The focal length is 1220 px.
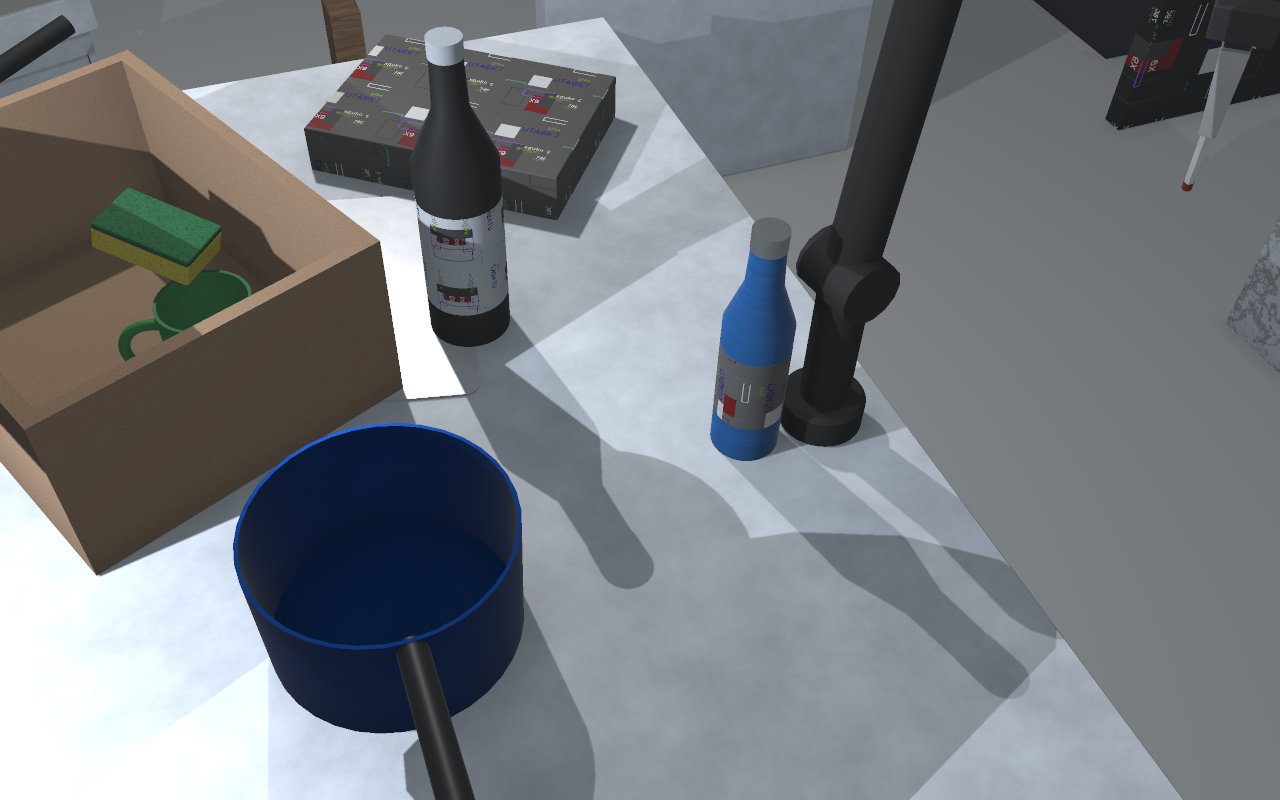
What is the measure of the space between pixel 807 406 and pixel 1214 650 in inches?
48.20

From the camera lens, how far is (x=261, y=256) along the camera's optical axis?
1.159m

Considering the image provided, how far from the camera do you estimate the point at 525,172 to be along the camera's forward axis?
1256 mm

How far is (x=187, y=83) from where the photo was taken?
2.976 metres

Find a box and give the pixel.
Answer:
[506,97]

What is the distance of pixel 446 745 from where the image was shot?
72.6cm

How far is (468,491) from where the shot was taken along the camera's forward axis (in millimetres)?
955

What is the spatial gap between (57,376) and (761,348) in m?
0.638

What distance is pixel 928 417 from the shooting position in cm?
226.9

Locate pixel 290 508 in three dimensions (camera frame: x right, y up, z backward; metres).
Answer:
(-0.265, -0.082, -0.924)

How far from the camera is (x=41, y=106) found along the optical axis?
1.128m

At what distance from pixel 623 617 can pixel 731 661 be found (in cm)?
9.0

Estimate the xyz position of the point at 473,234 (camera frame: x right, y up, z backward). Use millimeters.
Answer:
(-144, 143, -1055)

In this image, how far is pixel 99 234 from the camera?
3.434ft

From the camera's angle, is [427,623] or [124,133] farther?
[124,133]

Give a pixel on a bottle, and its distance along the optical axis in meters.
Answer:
(755, 350), 0.967 meters

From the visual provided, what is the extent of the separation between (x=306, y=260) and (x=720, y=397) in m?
0.388

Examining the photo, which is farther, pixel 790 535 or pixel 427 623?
pixel 790 535

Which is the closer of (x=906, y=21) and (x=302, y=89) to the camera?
(x=906, y=21)
